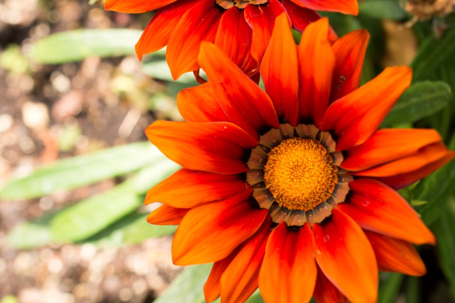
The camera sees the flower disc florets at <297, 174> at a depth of 18.5 centimeters.
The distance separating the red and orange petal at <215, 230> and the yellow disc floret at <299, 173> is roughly 2.7 centimeters.
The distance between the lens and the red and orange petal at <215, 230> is 17.4 centimeters.
